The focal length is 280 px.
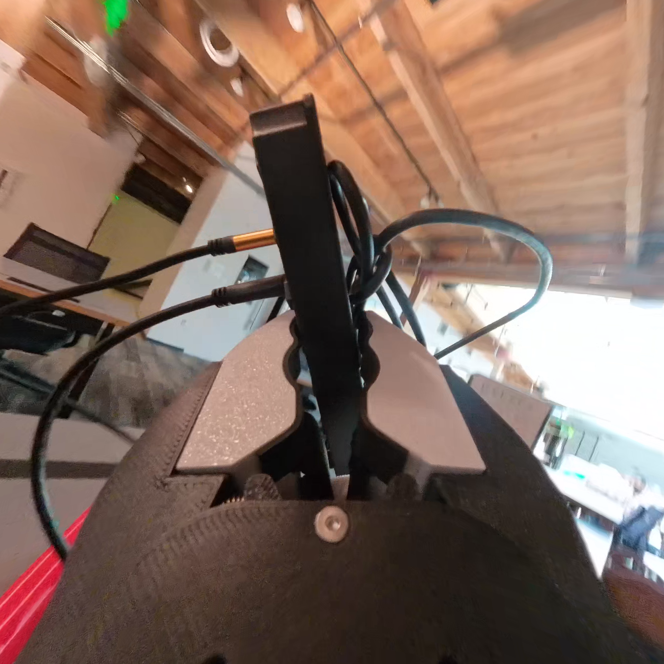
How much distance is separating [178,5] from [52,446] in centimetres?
415.8

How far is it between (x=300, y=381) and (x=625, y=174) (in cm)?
326.0

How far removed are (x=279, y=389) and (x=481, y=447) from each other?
0.181 ft

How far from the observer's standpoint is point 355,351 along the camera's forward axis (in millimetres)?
112

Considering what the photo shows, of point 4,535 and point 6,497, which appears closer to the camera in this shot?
point 4,535

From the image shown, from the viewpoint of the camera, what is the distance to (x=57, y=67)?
4310mm

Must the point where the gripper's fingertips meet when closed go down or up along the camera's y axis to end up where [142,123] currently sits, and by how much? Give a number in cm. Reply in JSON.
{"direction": "up", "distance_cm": 365.9}

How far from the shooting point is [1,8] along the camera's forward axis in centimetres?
163.9

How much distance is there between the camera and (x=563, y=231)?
3.242m

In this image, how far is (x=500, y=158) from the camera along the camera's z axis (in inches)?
107.34

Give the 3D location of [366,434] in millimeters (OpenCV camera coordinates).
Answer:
(9, 27, 72)

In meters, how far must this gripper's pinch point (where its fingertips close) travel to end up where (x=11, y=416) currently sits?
0.702

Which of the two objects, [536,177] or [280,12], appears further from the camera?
[536,177]

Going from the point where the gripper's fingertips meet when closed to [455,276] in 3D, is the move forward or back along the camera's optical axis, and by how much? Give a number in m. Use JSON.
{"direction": "forward", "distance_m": 4.206}

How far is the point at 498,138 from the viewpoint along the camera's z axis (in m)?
2.546

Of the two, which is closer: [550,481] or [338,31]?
[550,481]

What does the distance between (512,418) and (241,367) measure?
1090 mm

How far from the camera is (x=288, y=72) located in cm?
270.4

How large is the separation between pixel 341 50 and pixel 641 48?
79.57 inches

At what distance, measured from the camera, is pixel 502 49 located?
1929mm

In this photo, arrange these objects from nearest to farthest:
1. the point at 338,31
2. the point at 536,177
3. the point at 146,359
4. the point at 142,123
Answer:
the point at 338,31
the point at 536,177
the point at 146,359
the point at 142,123

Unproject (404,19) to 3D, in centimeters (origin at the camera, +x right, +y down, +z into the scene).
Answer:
(50.4, -218.0, 194.6)

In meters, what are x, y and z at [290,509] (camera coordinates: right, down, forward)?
(-0.008, 0.033, 0.052)

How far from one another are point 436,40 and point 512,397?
2609 millimetres

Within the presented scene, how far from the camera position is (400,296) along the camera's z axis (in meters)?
0.132

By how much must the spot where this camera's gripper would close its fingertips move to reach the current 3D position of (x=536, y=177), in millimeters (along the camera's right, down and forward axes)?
(2015, -1512, 2603)

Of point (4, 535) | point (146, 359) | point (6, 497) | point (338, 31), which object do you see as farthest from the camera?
point (146, 359)
